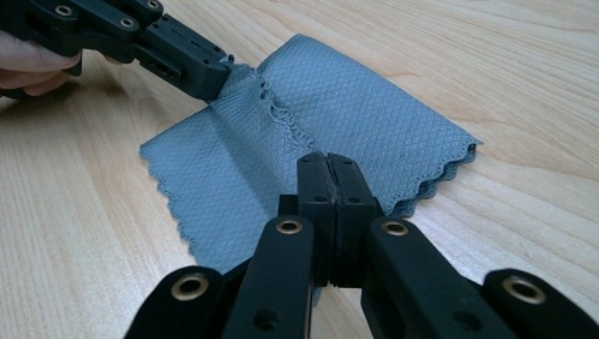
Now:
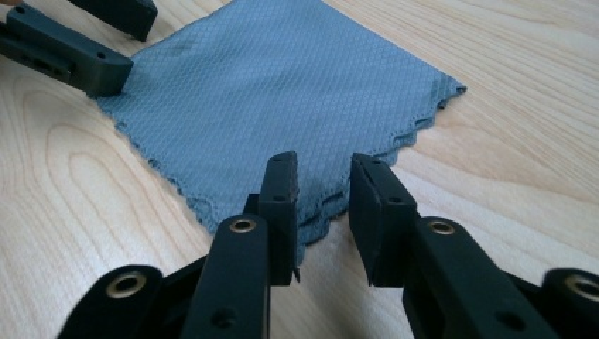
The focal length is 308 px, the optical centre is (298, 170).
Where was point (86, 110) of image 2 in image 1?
[186, 110]
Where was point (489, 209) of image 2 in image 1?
[515, 188]
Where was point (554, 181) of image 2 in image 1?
[580, 167]
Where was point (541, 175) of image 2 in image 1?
[568, 162]
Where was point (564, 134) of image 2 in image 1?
[594, 128]
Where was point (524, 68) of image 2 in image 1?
[558, 72]
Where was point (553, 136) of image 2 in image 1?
[582, 129]
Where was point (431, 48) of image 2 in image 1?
[468, 58]
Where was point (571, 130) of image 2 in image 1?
out of view
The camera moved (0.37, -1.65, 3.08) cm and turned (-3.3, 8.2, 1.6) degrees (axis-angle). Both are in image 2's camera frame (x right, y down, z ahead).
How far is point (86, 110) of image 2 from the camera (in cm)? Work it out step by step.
Match in image 1: (186, 110)
Lens distortion: small
Without the rotation = (186, 110) rotated by (3.3, -8.2, -1.6) degrees = (129, 91)
Shift in x = 129 - 86 = 43 px
Pixels from centre = 129 - 298 = -169 px
Depth = (focal length * move right - pixels from centre * move ahead) / shift = (308 * 0.37 - (-169) * 3.08) / 43 = (113.96 - (-520.52)) / 43 = 634.48 / 43 = 14.8 cm
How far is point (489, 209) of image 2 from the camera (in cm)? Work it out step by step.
Match in image 1: (515, 188)
Lens distortion: small
Without the rotation = (515, 188) rotated by (3.3, -8.2, -1.6) degrees = (455, 164)
Shift in y = 164 - 209 = -45 px
Pixels from centre = 164 - 170 = -6 px
Depth = (focal length * move down - pixels from centre * move ahead) / shift = (308 * (-1.65) - (-6) * 3.08) / (-45) = (-508.2 - (-18.48)) / (-45) = -489.72 / (-45) = 10.9 cm
